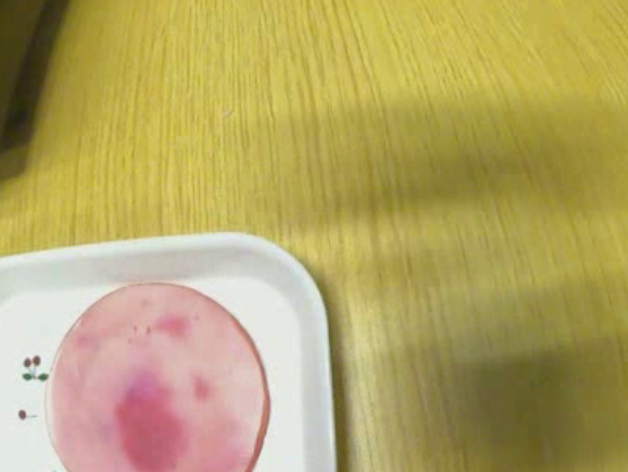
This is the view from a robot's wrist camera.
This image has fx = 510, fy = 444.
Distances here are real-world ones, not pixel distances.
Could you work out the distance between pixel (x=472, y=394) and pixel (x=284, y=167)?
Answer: Approx. 10.8 cm
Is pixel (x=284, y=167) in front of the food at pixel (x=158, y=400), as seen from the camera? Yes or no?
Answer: No
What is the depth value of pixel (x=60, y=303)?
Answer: Approx. 17.5 cm
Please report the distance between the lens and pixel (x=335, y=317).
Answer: Approx. 15.4 cm
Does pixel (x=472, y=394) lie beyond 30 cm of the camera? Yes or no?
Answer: No
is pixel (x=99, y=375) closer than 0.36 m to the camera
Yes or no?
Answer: Yes
